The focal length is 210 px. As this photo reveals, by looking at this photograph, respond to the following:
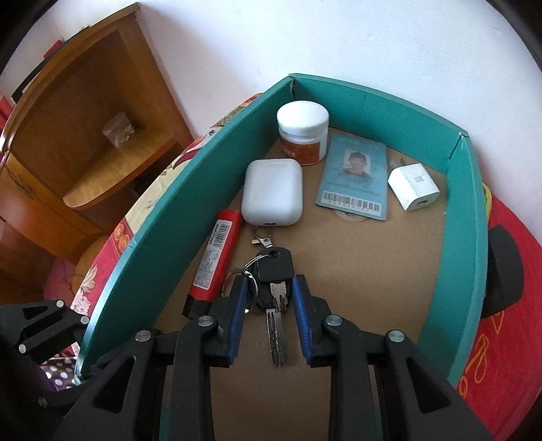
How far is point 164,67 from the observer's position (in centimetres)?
30.7

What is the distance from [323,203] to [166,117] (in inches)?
18.60

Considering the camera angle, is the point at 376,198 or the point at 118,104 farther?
the point at 118,104

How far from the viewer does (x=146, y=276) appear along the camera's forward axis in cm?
11.4

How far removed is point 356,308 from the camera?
0.402 feet

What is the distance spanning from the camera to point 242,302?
9.5 cm

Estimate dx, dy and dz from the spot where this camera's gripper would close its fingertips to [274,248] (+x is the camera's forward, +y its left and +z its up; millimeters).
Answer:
(3, -2, 25)

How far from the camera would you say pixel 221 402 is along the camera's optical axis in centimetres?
10.5

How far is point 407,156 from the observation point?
17.1 cm

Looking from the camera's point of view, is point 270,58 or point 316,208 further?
point 270,58

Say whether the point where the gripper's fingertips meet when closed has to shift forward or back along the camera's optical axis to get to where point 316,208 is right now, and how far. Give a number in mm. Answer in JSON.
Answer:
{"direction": "forward", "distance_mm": 30}

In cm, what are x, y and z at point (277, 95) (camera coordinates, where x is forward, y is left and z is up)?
(16.4, -0.8, 12.3)

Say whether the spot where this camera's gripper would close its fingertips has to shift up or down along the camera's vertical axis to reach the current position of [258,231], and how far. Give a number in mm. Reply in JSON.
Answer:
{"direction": "up", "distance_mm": 35}

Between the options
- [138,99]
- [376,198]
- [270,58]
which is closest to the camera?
[376,198]

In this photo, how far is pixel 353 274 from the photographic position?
13.3 centimetres

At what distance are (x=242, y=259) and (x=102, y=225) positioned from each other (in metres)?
0.972

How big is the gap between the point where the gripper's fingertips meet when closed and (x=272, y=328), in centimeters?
2.6

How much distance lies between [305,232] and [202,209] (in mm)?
76

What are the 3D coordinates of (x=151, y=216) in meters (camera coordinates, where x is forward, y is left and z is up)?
(0.112, 0.070, 0.008)

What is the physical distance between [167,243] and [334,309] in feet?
0.381

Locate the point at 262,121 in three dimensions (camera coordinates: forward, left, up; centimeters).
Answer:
(16.5, 0.6, 9.3)

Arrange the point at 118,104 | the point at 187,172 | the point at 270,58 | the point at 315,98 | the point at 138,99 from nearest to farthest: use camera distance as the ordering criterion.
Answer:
1. the point at 187,172
2. the point at 315,98
3. the point at 270,58
4. the point at 138,99
5. the point at 118,104

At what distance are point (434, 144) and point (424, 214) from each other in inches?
2.85

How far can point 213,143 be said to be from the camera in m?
0.134

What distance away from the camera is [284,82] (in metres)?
0.168

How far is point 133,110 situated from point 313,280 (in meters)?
0.660
